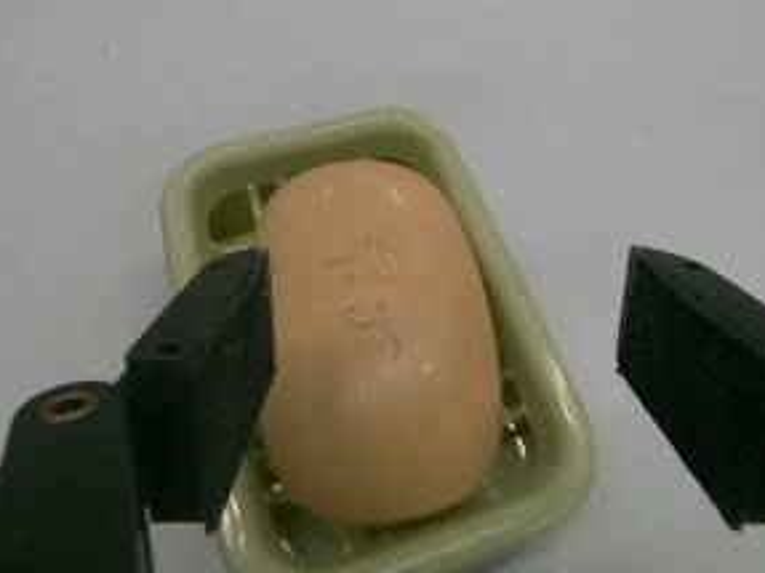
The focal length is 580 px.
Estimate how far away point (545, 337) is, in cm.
14.0
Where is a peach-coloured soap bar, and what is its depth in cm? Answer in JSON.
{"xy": [379, 417], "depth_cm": 11.4}
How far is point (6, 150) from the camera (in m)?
0.201
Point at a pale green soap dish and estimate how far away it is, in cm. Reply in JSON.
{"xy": [275, 539], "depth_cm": 12.1}
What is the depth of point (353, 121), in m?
0.171
